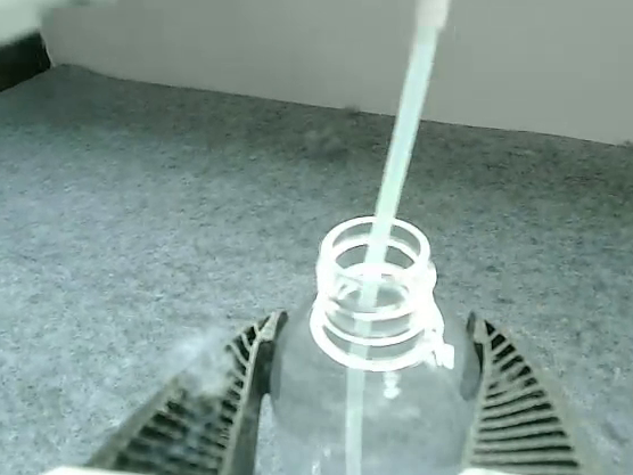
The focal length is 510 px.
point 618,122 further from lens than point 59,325 Yep
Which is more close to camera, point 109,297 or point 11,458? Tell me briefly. It looks like point 11,458 is nearer.
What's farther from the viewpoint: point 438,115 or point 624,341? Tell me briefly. It would be point 438,115.
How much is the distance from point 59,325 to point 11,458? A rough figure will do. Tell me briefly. roughly 8 cm
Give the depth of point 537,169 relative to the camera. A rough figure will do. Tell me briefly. 39 cm, roughly.
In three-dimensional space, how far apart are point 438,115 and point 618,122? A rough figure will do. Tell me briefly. Just about 15 cm.
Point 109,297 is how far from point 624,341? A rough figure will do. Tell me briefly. About 29 cm.
